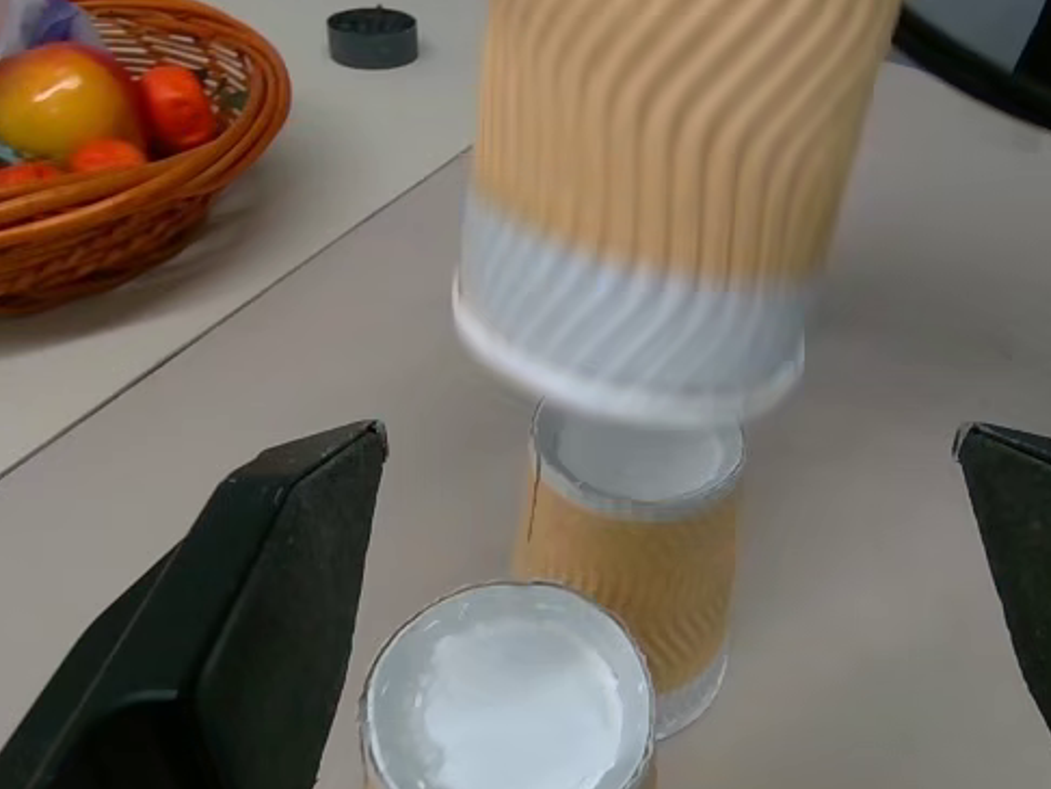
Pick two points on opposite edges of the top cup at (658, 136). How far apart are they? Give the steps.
Physical size ≈ 6.1 cm
Endpoints: (483, 116), (851, 158)
Apparent size = √((851 - 483)² + (158 - 116)²) = 370 px
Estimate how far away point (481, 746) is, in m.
0.15
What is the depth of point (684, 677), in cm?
22.4
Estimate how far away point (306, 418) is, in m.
0.32
